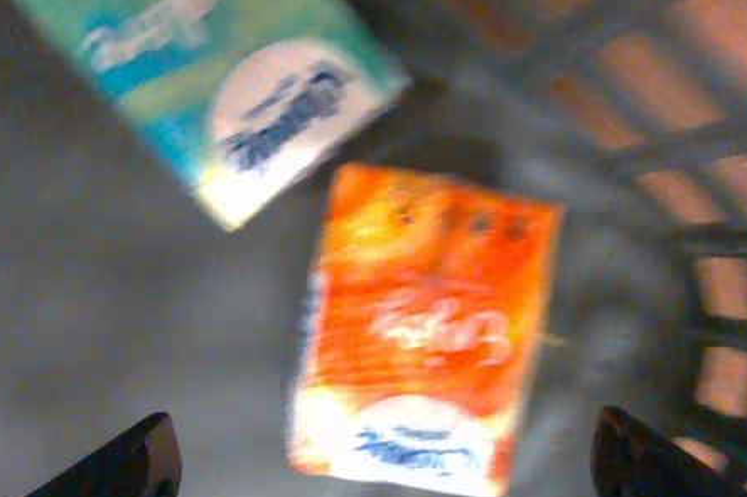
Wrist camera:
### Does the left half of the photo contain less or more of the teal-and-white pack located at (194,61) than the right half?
more

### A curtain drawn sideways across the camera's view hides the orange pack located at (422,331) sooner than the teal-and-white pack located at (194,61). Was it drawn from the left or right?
right

